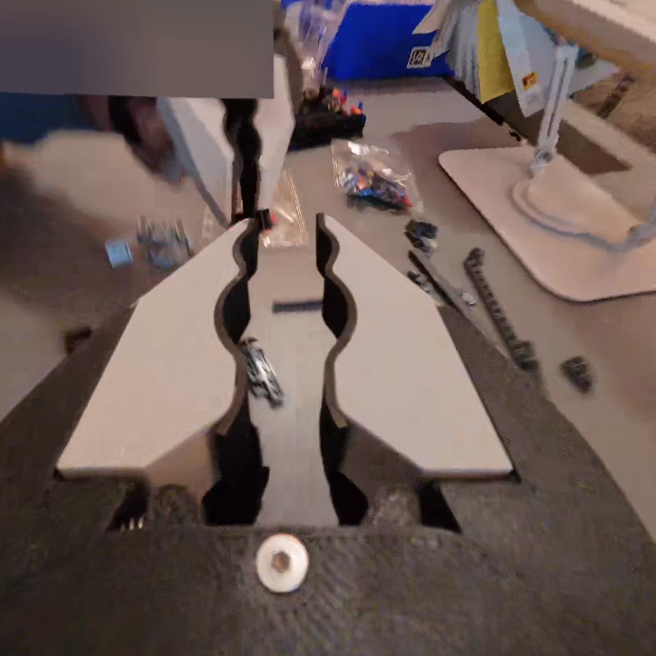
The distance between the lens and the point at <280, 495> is 0.25 m.
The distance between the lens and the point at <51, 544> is 0.06 m.
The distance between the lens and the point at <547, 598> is 0.05 m.
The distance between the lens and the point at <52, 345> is 0.27 m.
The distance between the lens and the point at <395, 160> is 0.46 m.
